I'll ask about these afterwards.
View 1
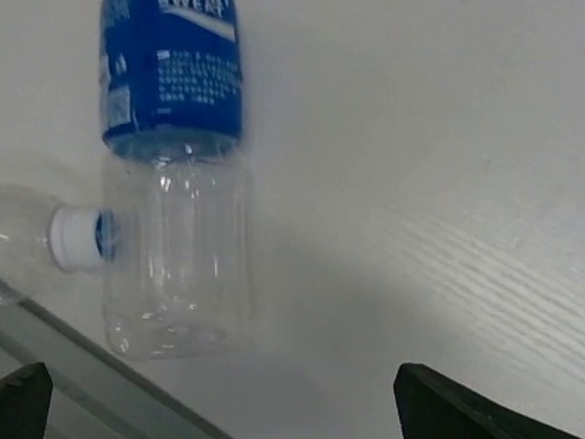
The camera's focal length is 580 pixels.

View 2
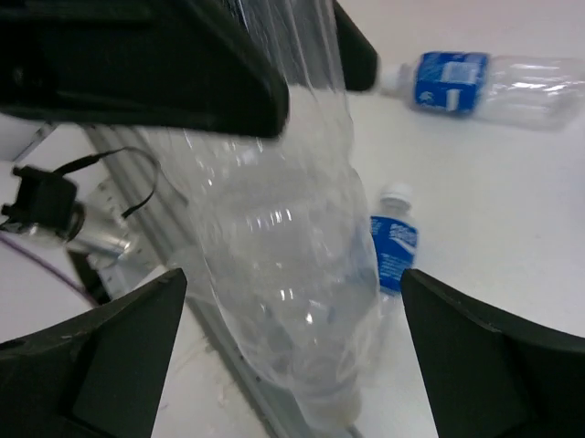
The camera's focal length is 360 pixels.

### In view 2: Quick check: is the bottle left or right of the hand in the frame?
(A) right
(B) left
A

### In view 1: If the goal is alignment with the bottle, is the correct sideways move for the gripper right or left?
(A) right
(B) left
B

